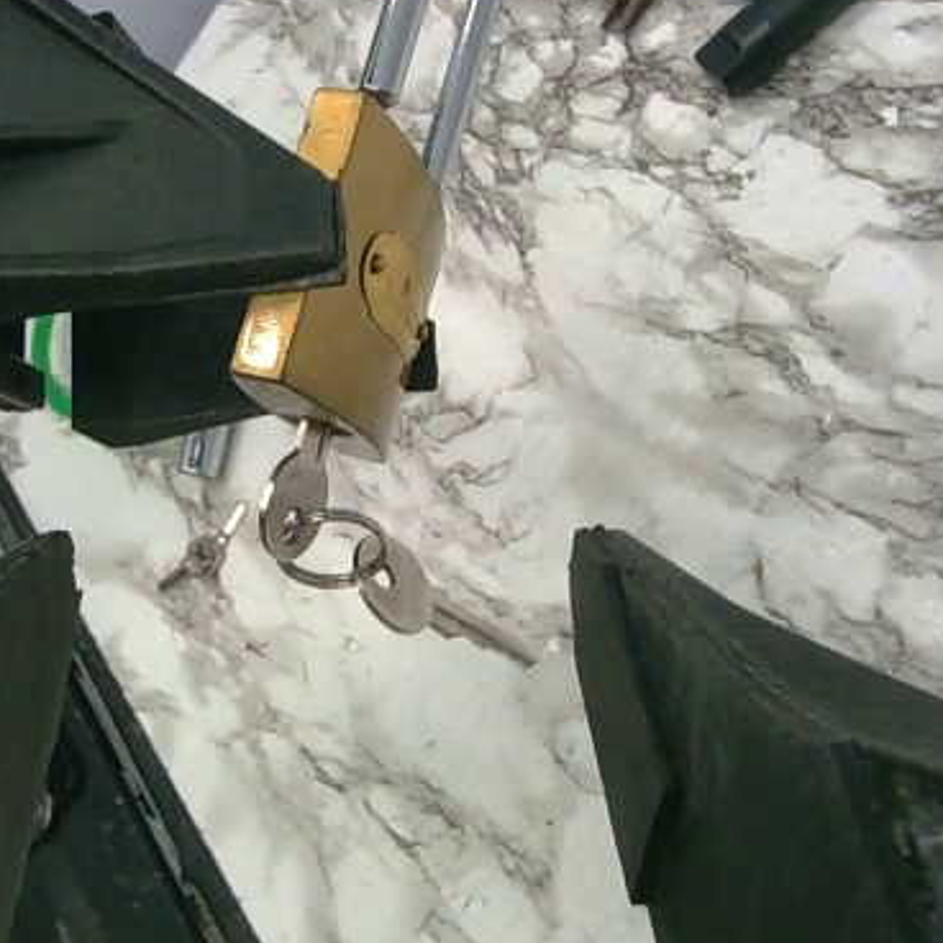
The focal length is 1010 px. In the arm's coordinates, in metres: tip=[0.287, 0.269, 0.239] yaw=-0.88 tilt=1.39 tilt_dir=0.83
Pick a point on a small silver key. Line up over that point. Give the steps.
Small silver key: at (298, 485)
Going straight down, the gripper lands at: (793, 747)
Error right in the image: about -0.009 m
Error up in the image: about 0.014 m
Image right, in the arm's axes = (cos(yaw), sin(yaw)) = (cos(-0.88), sin(-0.88)) = (0.637, -0.771)
Image up, in the arm's axes = (-sin(yaw), cos(yaw)) = (0.771, 0.637)
Move = error right * image right + error up * image up = -0.009 * (0.637, -0.771) + 0.014 * (0.771, 0.637) = (0.005, 0.016) m
Target = tip + move = (0.287, 0.269) + (0.005, 0.016) = (0.292, 0.285) m
Length of the move = sqrt(0.005^2 + 0.016^2) = 0.017 m
Lined up before moving (within 0.02 m)? 0.017 < 0.02, so yes
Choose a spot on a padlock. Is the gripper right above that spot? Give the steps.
Padlock: at (321, 352)
Going straight down, the gripper lands at: (793, 747)
Error right in the image: about 0.011 m, after correcting for the viewing angle (in raw pixels, the point is left of the landing spot)
Error up in the image: about 0.024 m
Image right, in the arm's axes = (cos(yaw), sin(yaw)) = (cos(-0.88), sin(-0.88)) = (0.637, -0.771)
Image up, in the arm's axes = (-sin(yaw), cos(yaw)) = (0.771, 0.637)
Move = error right * image right + error up * image up = 0.011 * (0.637, -0.771) + 0.024 * (0.771, 0.637) = (0.026, 0.007) m
Target = tip + move = (0.287, 0.269) + (0.026, 0.007) = (0.313, 0.276) m
Length of the move = sqrt(0.026^2 + 0.007^2) = 0.027 m
Lined up (within 0.02 m)? 0.027 >= 0.02, so no
